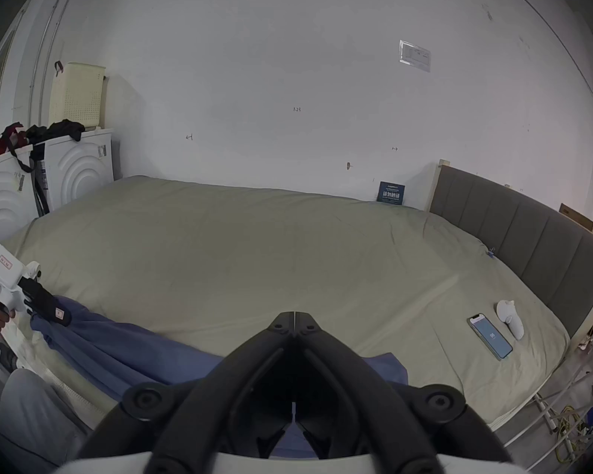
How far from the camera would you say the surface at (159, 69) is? approximately 864 mm
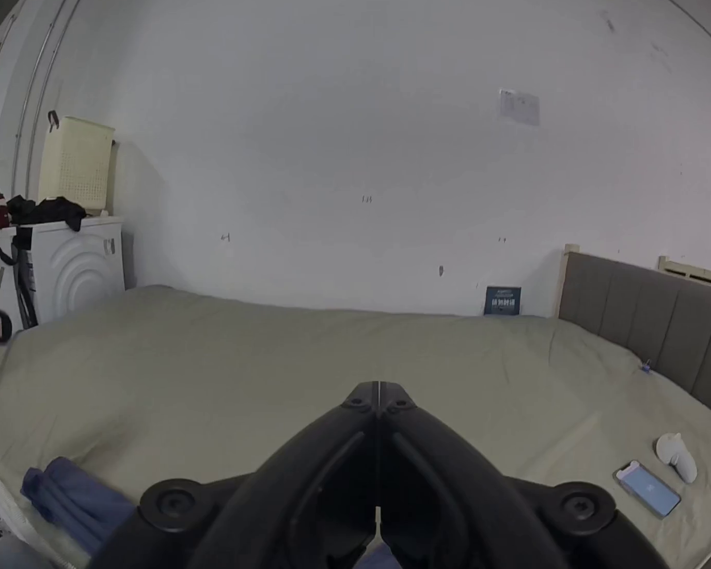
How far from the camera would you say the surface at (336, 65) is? approximately 1053 mm
